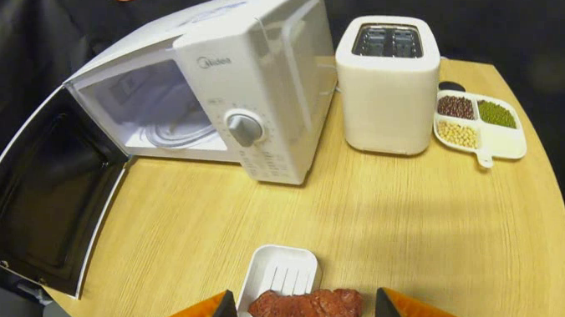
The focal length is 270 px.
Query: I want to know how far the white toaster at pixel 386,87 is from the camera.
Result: 0.273 m
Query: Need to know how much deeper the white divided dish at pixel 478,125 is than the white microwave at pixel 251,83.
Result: 0.100 m
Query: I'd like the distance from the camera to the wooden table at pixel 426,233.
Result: 0.274 m
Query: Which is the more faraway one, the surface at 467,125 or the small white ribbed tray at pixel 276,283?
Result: the surface at 467,125
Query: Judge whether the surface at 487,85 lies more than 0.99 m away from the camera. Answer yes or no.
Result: no
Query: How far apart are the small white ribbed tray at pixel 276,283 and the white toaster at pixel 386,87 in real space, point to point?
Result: 0.268 m
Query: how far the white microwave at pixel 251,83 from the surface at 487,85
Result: 0.485 m
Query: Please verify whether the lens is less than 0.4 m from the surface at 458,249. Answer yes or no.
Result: yes
